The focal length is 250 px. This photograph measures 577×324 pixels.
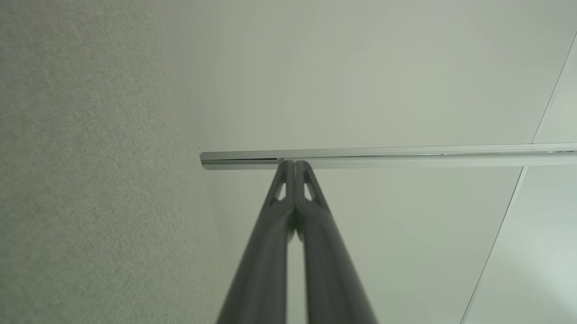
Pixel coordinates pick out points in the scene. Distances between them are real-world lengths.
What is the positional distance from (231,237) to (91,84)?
0.80 m

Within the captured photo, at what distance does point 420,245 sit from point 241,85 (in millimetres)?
852

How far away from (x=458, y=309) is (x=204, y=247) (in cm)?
126.1

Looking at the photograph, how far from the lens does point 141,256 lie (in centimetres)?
25.1

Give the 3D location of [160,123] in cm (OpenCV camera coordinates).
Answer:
(-15.1, -4.7, 29.9)

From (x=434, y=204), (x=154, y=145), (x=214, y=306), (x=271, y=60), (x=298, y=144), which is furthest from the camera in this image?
(x=434, y=204)

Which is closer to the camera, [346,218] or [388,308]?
[346,218]

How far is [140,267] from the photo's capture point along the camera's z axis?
0.814 feet

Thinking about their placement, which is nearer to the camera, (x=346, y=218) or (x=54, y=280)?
(x=54, y=280)

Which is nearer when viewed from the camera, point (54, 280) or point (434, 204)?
point (54, 280)

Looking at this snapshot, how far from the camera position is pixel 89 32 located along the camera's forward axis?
192mm

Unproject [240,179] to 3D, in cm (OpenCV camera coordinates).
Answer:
(-15.0, 5.2, 80.4)

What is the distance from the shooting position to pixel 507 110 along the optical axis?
65.7cm

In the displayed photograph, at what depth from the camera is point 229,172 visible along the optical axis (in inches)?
31.24

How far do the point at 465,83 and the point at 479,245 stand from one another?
65.7 cm

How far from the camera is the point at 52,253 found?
162mm

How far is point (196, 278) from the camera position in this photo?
37.8 centimetres

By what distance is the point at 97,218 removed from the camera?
0.651 ft

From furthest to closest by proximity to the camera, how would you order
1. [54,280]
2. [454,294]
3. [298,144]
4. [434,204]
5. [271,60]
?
[454,294] → [434,204] → [298,144] → [271,60] → [54,280]

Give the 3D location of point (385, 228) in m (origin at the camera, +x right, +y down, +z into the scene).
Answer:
(0.351, 0.241, 0.894)

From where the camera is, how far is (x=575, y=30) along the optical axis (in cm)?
53.6

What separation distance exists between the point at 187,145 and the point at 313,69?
0.39m

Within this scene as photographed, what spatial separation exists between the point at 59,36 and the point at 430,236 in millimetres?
1069
